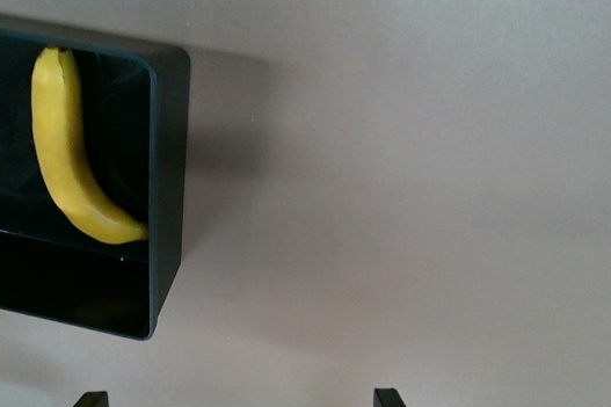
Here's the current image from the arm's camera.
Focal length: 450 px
To set a cup down as far from the banana as possible, which side of the image should it go on, right or left?
Options: right | left
right

If you push the banana sideways from its right side, as seen from the camera, does it move away from the gripper or toward the gripper?
Options: toward the gripper | away from the gripper
away from the gripper

